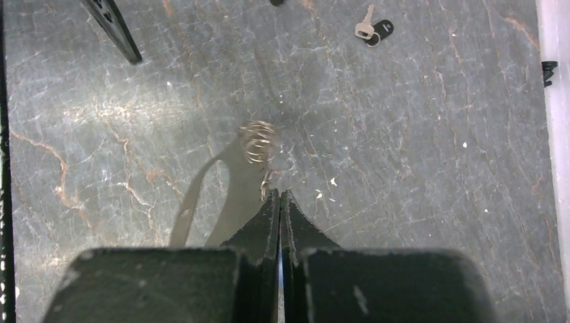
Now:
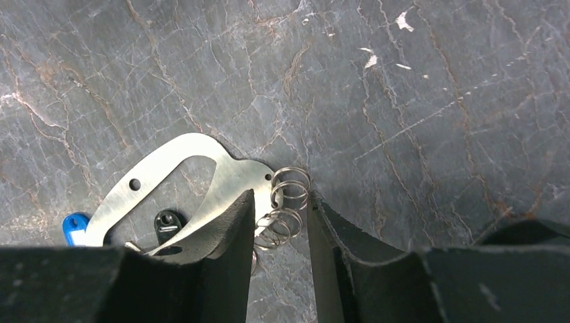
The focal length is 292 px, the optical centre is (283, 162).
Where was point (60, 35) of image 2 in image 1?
[166, 157]
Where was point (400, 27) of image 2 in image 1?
[332, 183]
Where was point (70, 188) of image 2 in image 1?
[142, 243]
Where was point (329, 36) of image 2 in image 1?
[303, 182]
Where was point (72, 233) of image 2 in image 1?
hidden
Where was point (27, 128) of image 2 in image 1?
[125, 203]
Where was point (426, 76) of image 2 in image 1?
[341, 205]
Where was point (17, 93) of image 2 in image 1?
[126, 183]
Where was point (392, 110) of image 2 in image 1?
[326, 218]
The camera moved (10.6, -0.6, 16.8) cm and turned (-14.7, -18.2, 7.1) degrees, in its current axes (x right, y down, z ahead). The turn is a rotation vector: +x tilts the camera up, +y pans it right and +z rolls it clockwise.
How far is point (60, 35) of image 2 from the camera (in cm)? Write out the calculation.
In image 1: (166, 157)
Lens distortion: small
Corrected for the turn = (166, 157) rotated by (14.7, 18.2, -7.1) degrees = (258, 91)
Parallax in x = 258 − 60 = 198 px
Pixels from centre = 258 − 283 = -25 px
Depth = (focal length × move right − pixels from centre × move ahead) / parallax = (292 × 10.6 − (-25) × 16.8) / 198 = (3095.2 − (-420)) / 198 = 3515.2 / 198 = 17.8 cm
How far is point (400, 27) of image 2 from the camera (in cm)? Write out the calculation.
In image 1: (332, 183)
Lens distortion: small
Corrected for the turn = (332, 183) rotated by (14.7, 18.2, -7.1) degrees = (436, 91)
Parallax in y = 91 − 27 = 64 px
Pixels from centre = 91 − 162 = -71 px
Depth = (focal length × move down − pixels from centre × move ahead) / parallax = (292 × (-0.6) − (-71) × 16.8) / 64 = (-175.2 − (-1192.8)) / 64 = 1017.6 / 64 = 15.9 cm
